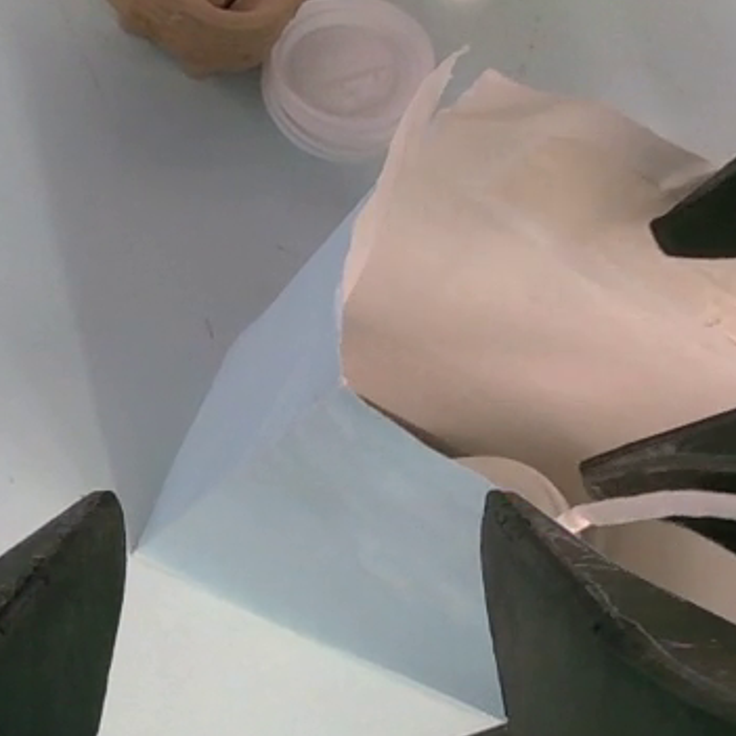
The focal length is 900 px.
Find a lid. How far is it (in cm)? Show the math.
Location: (353, 57)
Edge pixels: (301, 145), (386, 2)
Span in the image = √((386 - 301)² + (145 - 2)²) = 166 px
Actual span ≈ 10.0 cm
Depth = focal length · actual span / span in the image = 900 · 10.0 / 166 = 54.2 cm
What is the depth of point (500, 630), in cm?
13.5
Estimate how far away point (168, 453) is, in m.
0.454
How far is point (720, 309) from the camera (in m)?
0.303
